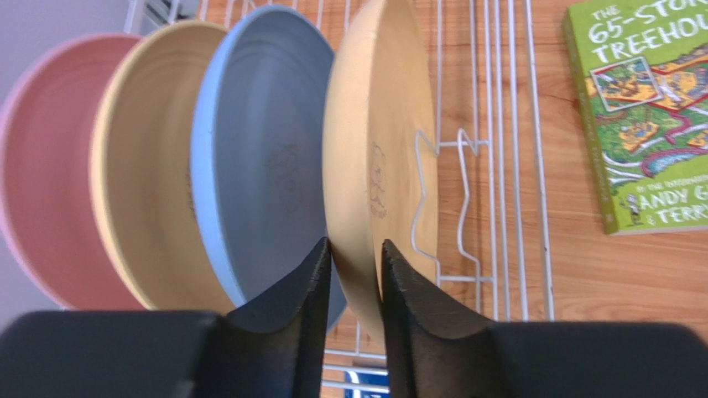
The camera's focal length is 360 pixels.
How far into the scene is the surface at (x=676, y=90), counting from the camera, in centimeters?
26.7 centimeters
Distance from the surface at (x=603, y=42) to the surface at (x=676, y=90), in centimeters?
6.5 centimeters
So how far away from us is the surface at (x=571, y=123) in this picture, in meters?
0.304 meters
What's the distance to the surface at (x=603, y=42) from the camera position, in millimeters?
289 millimeters
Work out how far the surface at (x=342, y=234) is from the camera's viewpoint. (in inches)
4.9 inches
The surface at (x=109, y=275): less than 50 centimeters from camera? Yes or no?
yes
